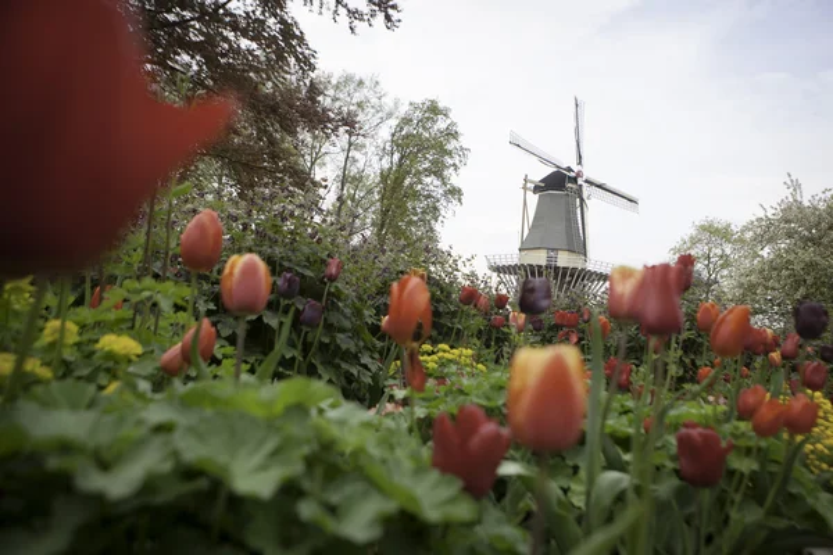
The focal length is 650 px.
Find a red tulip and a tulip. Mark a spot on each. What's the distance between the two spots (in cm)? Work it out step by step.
Red tulip: pixel (469, 448), depth ≈ 41.9 cm
Tulip: pixel (547, 397), depth ≈ 38.7 cm
Offset across the image ≈ 5.9 cm
Depth offset = 41.9 - 38.7 = 3.2 cm
Distance = √(offset across the image² + depth offset²) = √(5.9² + 3.2²) = 6.7 cm
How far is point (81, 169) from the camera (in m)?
0.334
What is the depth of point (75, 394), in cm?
40.9
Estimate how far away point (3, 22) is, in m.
0.311
